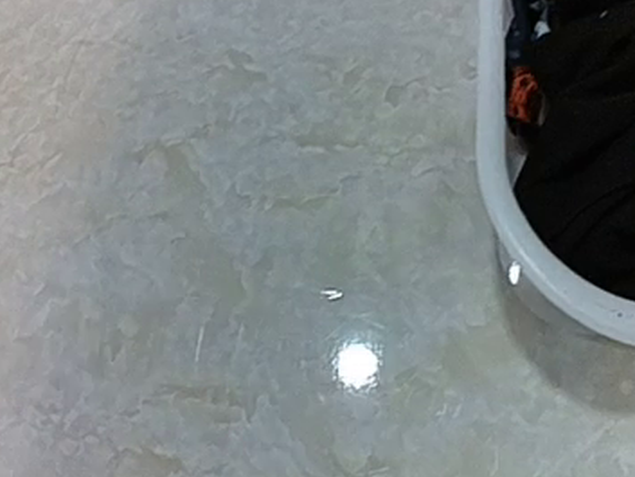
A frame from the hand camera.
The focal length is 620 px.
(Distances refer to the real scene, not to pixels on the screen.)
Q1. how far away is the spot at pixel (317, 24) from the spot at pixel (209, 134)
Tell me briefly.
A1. About 12.8 cm, straight-line.

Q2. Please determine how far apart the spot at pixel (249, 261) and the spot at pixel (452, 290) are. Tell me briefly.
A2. 14.0 cm

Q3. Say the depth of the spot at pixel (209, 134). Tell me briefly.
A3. 46.7 cm, roughly.

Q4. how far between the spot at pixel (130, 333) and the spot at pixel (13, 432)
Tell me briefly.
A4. approx 12.6 cm

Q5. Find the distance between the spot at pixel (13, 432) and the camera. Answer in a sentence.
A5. I'd say 41.3 cm.

